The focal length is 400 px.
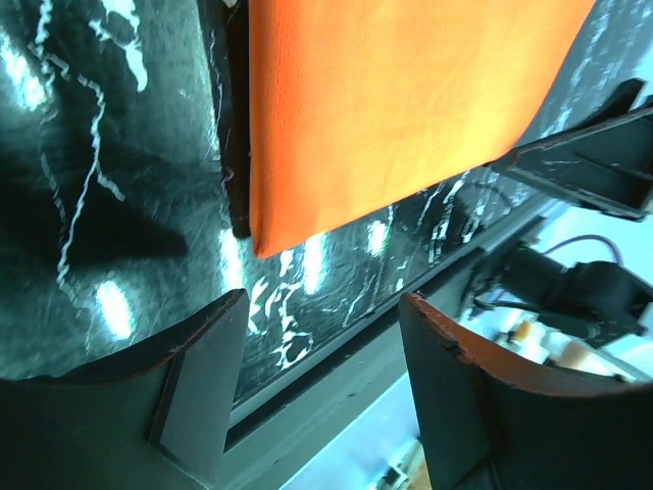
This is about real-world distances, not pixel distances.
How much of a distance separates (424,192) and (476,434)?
0.658ft

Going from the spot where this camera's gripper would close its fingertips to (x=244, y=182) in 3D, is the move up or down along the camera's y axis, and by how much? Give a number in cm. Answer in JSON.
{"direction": "up", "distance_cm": 4.4}

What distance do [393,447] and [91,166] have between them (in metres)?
0.679

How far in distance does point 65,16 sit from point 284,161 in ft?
0.216

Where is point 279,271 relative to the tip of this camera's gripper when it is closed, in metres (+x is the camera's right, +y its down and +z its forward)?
(-0.021, -0.009, 0.040)

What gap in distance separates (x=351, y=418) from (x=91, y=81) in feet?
1.192

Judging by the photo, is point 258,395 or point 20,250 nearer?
point 20,250

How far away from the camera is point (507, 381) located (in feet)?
0.225

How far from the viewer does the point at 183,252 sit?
143 millimetres

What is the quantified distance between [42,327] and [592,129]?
1.003 feet

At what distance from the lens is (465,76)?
18.1cm

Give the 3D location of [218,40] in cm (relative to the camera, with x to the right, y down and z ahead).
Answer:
(-3.1, -6.0, 11.3)

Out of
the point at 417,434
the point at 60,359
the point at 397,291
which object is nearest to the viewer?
the point at 60,359

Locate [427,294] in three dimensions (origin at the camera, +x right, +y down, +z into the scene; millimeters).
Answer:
(93, 43, 374)

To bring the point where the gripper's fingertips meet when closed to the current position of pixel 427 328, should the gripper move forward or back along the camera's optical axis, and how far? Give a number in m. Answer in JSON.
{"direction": "back", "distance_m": 0.039}

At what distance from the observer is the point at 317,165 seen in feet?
0.468

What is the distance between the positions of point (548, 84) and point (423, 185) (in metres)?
0.124

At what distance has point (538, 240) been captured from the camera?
1.825 feet

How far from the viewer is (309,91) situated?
12.1cm

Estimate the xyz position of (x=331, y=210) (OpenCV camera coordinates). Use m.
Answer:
(0.001, -0.016, 0.165)

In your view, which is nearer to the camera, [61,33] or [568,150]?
[61,33]

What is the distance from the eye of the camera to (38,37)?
85 mm

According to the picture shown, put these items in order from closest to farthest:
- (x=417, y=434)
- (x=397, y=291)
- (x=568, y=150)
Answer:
(x=568, y=150) → (x=397, y=291) → (x=417, y=434)

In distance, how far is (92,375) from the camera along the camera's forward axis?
0.224 feet

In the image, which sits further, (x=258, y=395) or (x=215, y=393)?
(x=258, y=395)

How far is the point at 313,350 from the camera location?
26.0 centimetres

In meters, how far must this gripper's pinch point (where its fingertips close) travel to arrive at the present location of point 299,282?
0.059
